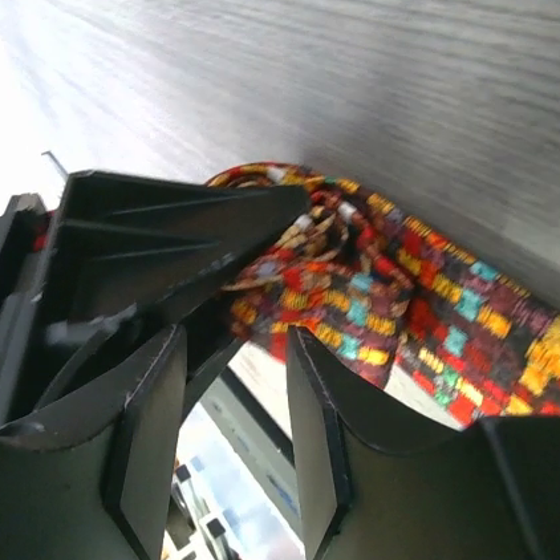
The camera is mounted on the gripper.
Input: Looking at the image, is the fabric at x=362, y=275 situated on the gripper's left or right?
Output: right
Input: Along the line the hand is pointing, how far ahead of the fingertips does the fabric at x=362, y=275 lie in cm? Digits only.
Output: 1.5
